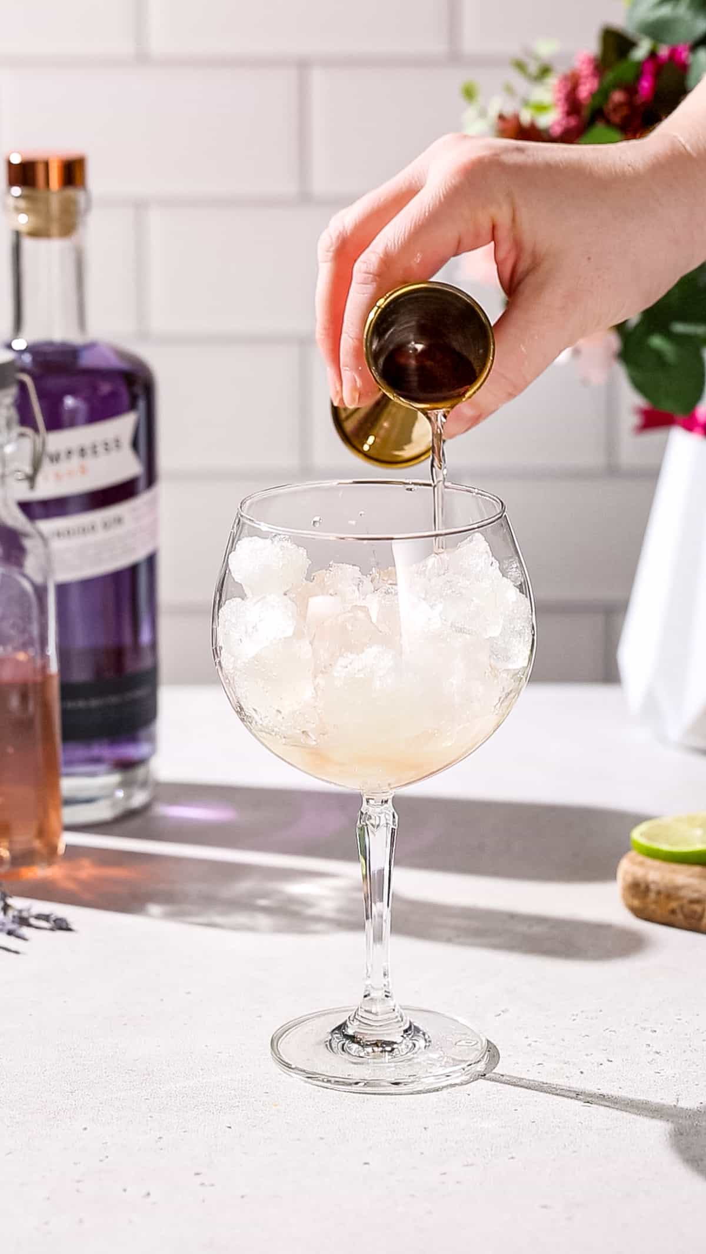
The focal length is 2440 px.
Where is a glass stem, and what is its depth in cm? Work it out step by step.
Location: (376, 925)
Endpoints: (376, 796), (376, 1042)
Size in pixels = 1042 − 796 = 246 px
Actual size ≈ 8.0 cm
Depth = focal length × actual size ÷ size in pixels = 2440 × 8.0 ÷ 246 = 79.3 cm
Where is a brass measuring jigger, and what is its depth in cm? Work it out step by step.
Location: (416, 370)
Endpoints: (368, 460), (459, 288)
Size in pixels = √((459 − 368)² + (460 − 288)²) = 195 px
Actual size ≈ 6.5 cm
Depth = focal length × actual size ÷ size in pixels = 2440 × 6.5 ÷ 195 = 81.3 cm
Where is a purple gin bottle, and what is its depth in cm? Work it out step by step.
Location: (88, 494)
Endpoints: (48, 158), (123, 810)
Size in pixels = √((123 − 48)² + (810 − 158)²) = 656 px
Actual size ≈ 27.1 cm
Depth = focal length × actual size ÷ size in pixels = 2440 × 27.1 ÷ 656 = 100.8 cm
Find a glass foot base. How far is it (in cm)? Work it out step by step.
Location: (384, 1066)
Endpoints: (273, 1051), (497, 1059)
Size in pixels = √((497 − 273)² + (1059 − 1051)²) = 224 px
Actual size ≈ 7.2 cm
Depth = focal length × actual size ÷ size in pixels = 2440 × 7.2 ÷ 224 = 78.4 cm
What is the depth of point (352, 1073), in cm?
77.3
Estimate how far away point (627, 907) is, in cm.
90.7
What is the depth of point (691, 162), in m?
0.907
